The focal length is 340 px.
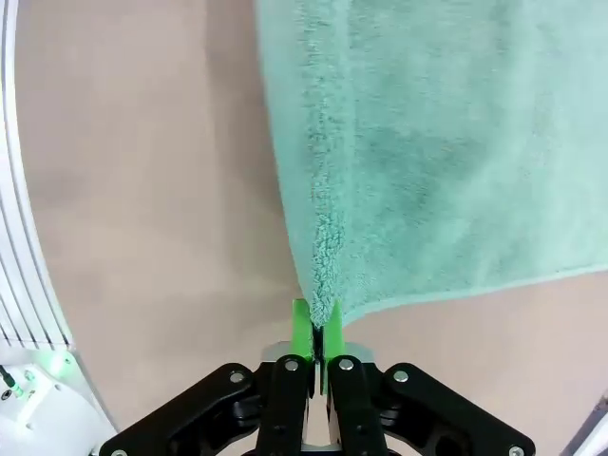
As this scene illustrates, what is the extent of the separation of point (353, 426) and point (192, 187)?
0.413ft

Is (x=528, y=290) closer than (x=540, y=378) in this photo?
Yes

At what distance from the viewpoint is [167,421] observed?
0.080m

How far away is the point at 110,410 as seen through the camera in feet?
0.696

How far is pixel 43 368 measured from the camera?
337 mm

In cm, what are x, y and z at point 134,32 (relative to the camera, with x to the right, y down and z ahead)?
(-7.9, -9.4, 12.5)

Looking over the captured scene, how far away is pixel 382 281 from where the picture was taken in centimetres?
17.2

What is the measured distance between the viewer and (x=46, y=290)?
316 mm

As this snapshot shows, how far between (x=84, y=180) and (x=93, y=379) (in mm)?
145

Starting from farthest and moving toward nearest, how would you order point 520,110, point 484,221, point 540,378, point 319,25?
point 540,378 → point 484,221 → point 520,110 → point 319,25

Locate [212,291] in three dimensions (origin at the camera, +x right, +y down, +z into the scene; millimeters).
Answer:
(-50, 30, 180)

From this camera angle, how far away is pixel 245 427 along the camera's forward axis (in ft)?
0.323

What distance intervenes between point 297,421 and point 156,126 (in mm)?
135

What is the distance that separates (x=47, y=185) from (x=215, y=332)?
0.127m

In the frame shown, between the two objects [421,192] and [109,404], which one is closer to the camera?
[421,192]

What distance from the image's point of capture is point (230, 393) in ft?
0.301

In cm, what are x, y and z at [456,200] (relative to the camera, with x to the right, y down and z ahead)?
(7.3, -1.7, 15.5)

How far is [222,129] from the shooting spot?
0.489ft

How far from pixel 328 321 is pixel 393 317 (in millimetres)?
86

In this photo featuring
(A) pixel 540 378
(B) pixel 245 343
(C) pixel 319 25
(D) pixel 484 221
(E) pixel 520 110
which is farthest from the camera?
(A) pixel 540 378

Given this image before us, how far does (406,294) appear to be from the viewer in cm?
17.8

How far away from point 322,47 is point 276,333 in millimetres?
153

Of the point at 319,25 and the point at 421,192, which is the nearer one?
the point at 319,25
